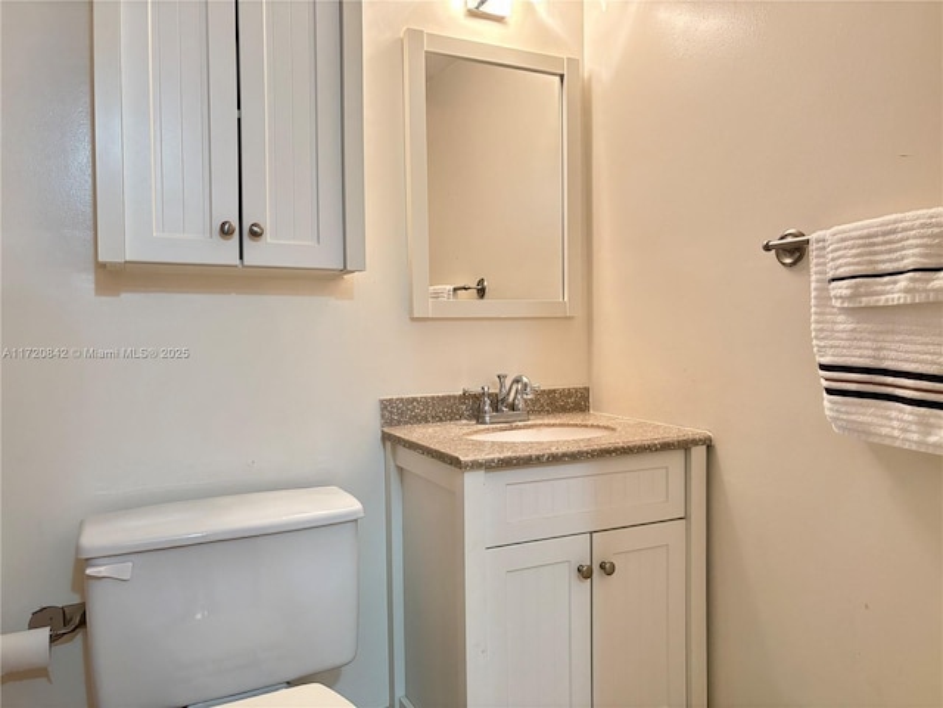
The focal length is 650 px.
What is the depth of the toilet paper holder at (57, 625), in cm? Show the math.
Edges: (27, 627), (86, 620)
True span ≈ 11.9 cm
Span in the image = sqrt((86 - 27)^2 + (627 - 620)^2) = 59 px
Distance = focal length * true span / span in the image = 650 * 11.9 / 59 = 131.1 cm
